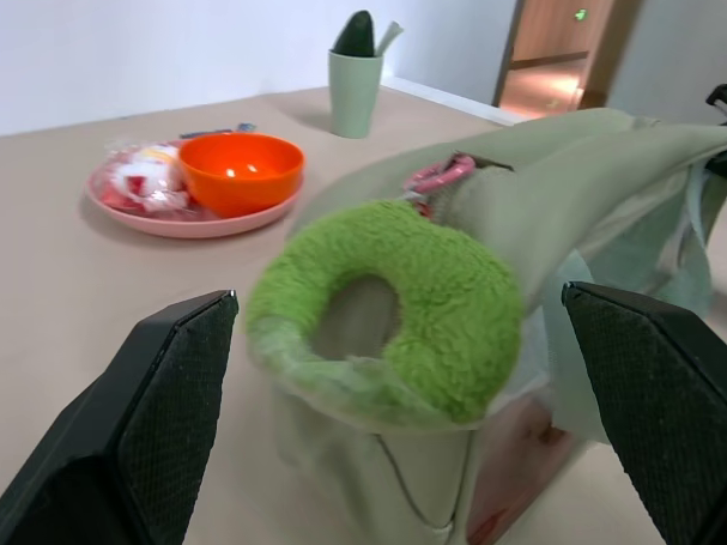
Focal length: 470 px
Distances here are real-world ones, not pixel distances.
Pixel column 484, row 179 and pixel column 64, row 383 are 26 cm apart.
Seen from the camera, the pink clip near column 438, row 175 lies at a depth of 15 cm.
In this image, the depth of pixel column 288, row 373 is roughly 11 cm.
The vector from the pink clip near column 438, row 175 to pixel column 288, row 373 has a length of 8 cm.
